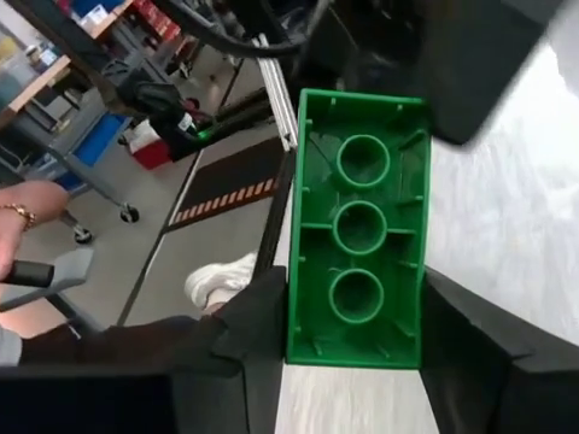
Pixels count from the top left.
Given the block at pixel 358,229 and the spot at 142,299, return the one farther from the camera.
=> the spot at 142,299
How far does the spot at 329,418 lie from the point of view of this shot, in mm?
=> 248 mm
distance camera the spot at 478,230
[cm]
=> 27.3 cm
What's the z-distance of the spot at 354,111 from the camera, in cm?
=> 10.0 cm
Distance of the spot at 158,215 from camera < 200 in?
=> yes
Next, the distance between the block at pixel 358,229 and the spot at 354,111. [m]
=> 0.031 m
